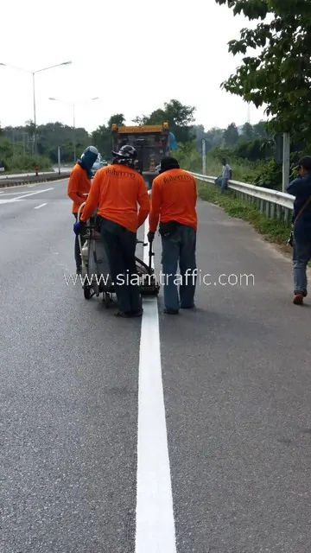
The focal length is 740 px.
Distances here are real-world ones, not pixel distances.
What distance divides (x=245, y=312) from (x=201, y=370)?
95.6 inches

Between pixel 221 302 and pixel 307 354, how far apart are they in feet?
8.14

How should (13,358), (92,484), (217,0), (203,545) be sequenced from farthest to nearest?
1. (217,0)
2. (13,358)
3. (92,484)
4. (203,545)

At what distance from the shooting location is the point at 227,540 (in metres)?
3.22

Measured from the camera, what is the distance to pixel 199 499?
3596mm

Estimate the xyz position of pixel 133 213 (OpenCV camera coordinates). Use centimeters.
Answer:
(-23, -66, 780)

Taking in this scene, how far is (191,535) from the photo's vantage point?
3.28 m

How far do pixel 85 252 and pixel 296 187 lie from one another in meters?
2.50

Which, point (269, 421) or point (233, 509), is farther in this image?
point (269, 421)

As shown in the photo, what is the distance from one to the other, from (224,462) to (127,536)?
3.06 feet

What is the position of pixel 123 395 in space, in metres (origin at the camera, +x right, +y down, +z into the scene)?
(-0.23, 0.83, 5.18)

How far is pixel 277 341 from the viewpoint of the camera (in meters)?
6.80

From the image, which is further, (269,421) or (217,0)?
(217,0)

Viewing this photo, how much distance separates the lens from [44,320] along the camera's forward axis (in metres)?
7.54

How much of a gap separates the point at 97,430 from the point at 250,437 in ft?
3.03

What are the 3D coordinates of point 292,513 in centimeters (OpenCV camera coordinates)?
(64, 111, 347)

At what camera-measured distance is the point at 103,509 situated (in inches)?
137

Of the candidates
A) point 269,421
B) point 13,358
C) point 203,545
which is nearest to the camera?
point 203,545

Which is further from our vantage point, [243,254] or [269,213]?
[269,213]

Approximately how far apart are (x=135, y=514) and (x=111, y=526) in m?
0.16

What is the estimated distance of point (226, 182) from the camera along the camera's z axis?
26.4m

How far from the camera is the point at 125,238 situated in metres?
7.77

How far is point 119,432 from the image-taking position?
4.48 metres
